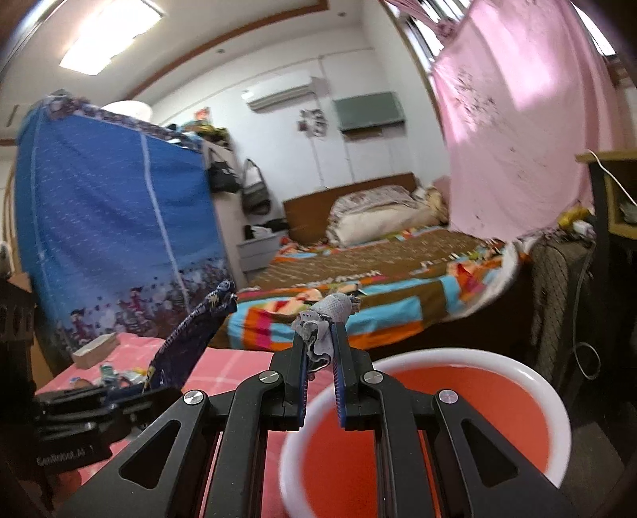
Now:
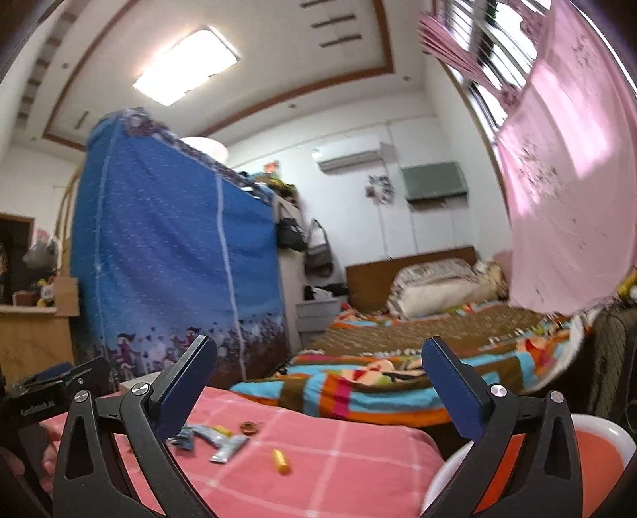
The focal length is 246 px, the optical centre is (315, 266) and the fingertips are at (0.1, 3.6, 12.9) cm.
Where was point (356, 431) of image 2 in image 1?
[248, 359]
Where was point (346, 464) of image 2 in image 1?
[226, 388]
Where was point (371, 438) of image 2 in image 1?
[260, 365]
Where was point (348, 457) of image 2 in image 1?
[229, 382]
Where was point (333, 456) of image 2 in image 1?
[218, 383]
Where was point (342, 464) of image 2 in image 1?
[223, 388]
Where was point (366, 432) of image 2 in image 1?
[259, 359]
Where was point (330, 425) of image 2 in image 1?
[226, 354]
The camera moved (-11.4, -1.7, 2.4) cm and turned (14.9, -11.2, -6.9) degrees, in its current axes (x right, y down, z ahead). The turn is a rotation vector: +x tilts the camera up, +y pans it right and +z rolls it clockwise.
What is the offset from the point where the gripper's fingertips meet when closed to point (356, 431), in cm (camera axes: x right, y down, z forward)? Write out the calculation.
In image 1: (248, 359)
Lens distortion: too large to triangulate
Estimated depth ≈ 27.8 cm
Right of the camera ≈ 5.6 cm
Down from the camera ≈ 22.7 cm
Offset = (right, down, depth) - fingertips = (5.6, 22.7, 27.8) - (0.1, 3.6, 12.9) = (5.5, 19.1, 14.9) cm
If I closed now, would that point be between the fingertips? no
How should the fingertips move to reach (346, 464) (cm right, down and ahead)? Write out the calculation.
In image 1: (226, 388)
Lens distortion: too large to triangulate
Estimated depth ≈ 20.3 cm
Right of the camera ≈ 3.4 cm
Down from the camera ≈ 21.9 cm
Offset = (right, down, depth) - fingertips = (3.4, 21.9, 20.3) - (0.1, 3.6, 12.9) = (3.3, 18.3, 7.4) cm
If I closed now, would that point be between the fingertips? no
